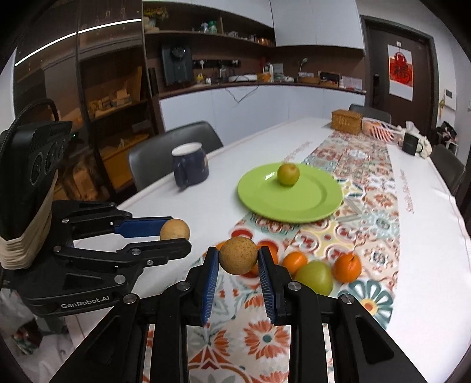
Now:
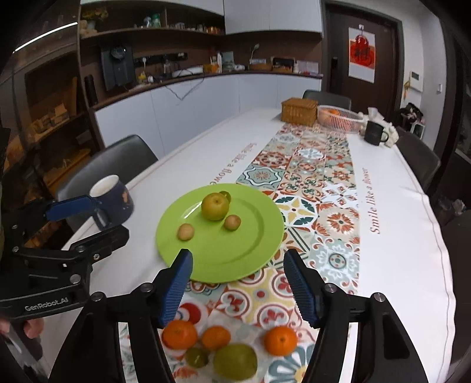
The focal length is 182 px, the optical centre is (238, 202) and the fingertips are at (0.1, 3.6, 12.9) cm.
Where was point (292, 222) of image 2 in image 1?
[346, 195]
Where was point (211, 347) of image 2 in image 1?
[292, 269]
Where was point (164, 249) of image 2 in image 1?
[245, 199]
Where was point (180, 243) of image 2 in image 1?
[260, 196]
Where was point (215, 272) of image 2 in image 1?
[292, 215]
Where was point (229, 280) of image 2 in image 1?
[304, 221]
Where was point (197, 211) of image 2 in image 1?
[273, 177]
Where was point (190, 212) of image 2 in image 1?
[266, 178]
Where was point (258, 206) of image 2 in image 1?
[321, 180]
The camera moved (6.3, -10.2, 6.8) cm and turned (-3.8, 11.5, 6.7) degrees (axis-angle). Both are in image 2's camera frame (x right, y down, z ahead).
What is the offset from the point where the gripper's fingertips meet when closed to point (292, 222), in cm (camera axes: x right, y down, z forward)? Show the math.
In image 1: (346, 195)
Lens distortion: too large to triangulate
Depth by eye ≈ 32.0 cm
Right of the camera ≈ 9.8 cm
Down from the camera ≈ 3.6 cm
Offset = (right, down, depth) − fingertips = (9.8, 3.6, 32.0) − (0.1, 3.6, 12.9) = (9.7, 0.0, 19.1) cm
Between the fingers? no
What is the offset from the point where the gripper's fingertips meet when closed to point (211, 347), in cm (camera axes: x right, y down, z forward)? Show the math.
In image 1: (292, 269)
Lens distortion: too large to triangulate
Depth by eye ≈ 15.6 cm
Right of the camera ≈ -3.0 cm
Down from the camera ≈ 16.3 cm
Offset = (right, down, depth) − fingertips = (-3.0, 16.3, 15.6) − (0.1, 3.6, 12.9) = (-3.1, 12.7, 2.7) cm
Between the fingers? no
